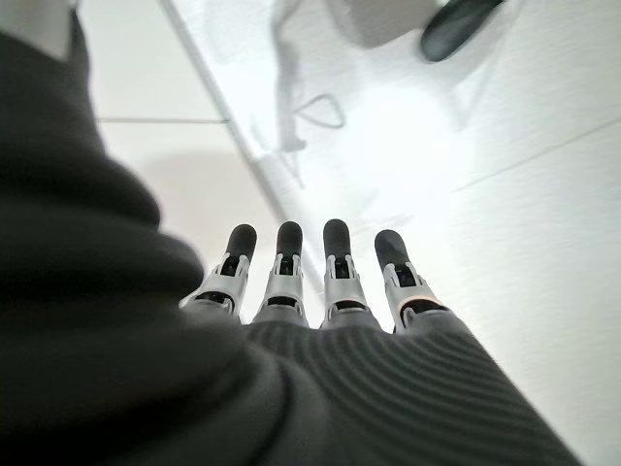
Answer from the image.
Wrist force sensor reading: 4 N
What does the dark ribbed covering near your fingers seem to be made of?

Stretchy knitted fabric

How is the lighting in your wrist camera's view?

Very bright, with an overexposed glare

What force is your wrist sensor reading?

My wrist force sensor reads 4 N.

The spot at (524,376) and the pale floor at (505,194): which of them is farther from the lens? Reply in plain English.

My answer is the spot at (524,376).

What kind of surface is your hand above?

A pale, smooth tiled floor

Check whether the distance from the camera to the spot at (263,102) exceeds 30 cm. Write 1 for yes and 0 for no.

1

